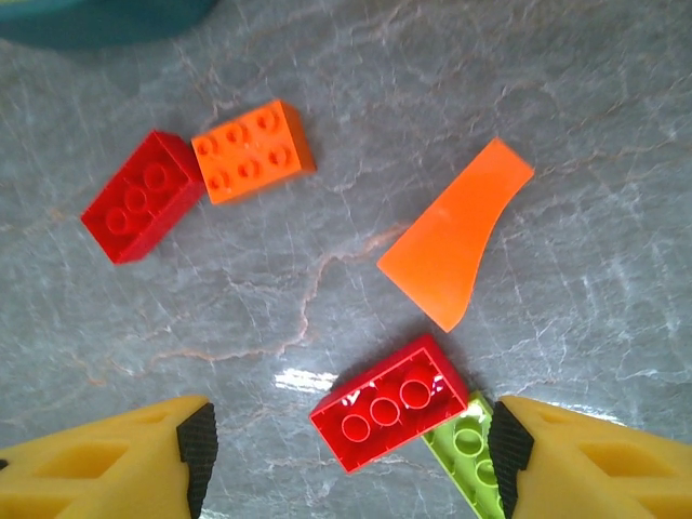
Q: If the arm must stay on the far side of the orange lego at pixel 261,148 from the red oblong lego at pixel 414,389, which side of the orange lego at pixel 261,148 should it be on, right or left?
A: left
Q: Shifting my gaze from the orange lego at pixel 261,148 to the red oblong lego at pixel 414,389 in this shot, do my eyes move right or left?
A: right
